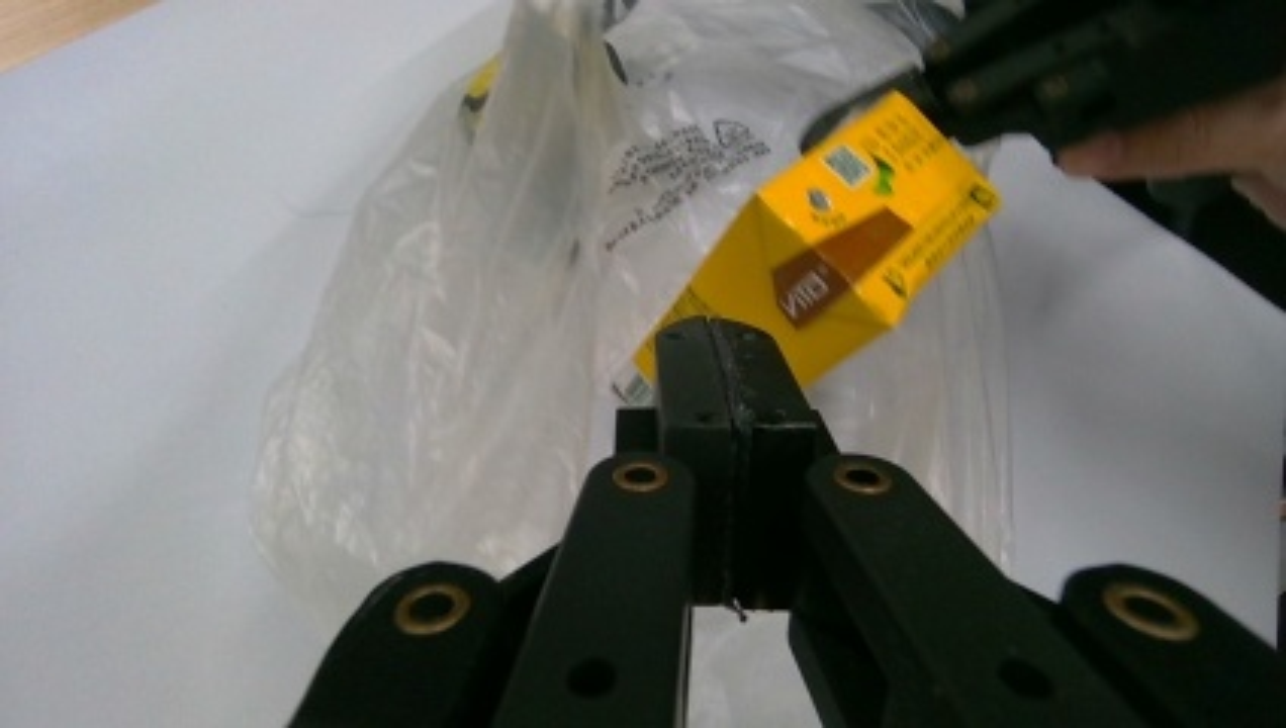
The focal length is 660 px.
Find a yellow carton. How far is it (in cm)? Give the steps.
Pixel: (850, 229)
Endpoints: (735, 222), (871, 339)
Span in pixels = √((871 − 735)² + (339 − 222)²) = 179 px
Real span ≈ 3.8 cm
Depth = focal length × real span ÷ span in pixels = 660 × 3.8 ÷ 179 = 14.0 cm
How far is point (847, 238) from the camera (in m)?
0.138
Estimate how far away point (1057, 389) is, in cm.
28.8
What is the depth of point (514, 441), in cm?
20.7
